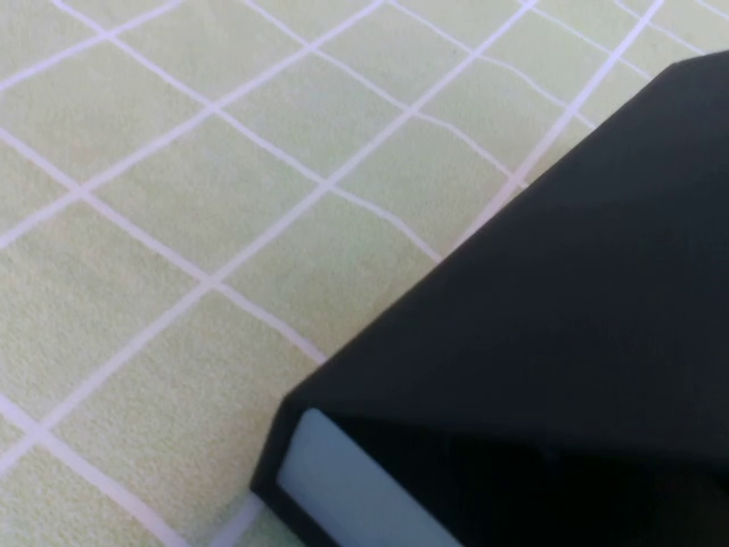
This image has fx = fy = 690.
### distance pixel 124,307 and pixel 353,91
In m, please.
Roughly 0.105 metres in a straight line.

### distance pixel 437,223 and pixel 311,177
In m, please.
Roughly 0.037 metres in a straight line.

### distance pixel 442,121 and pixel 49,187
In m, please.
Roughly 0.116 metres in a straight line.

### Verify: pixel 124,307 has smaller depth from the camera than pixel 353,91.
yes

